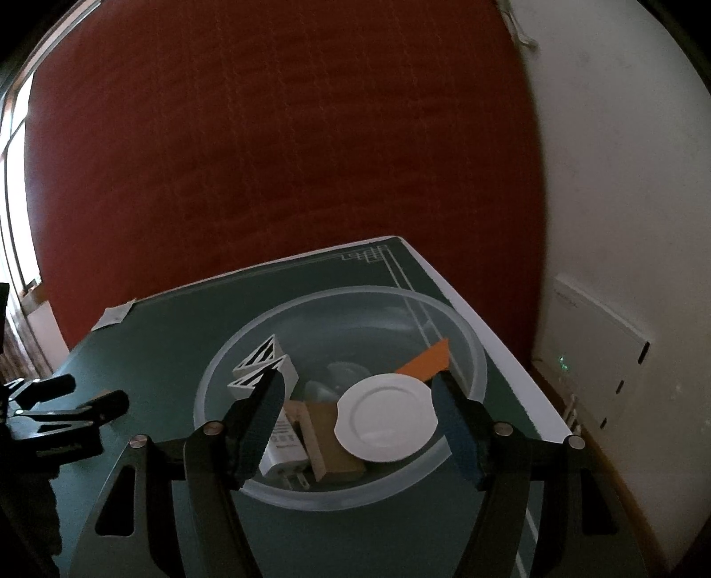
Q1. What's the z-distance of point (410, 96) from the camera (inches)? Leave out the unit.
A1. 17.9

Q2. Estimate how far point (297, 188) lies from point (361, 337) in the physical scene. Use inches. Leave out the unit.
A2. 15.3

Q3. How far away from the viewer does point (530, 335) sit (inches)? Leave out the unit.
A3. 30.2

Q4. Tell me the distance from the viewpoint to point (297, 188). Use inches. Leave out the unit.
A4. 20.2

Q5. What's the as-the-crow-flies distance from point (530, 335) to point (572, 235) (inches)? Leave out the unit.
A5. 14.4

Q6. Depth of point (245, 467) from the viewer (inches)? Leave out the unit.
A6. 2.5

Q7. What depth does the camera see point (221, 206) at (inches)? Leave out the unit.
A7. 19.8

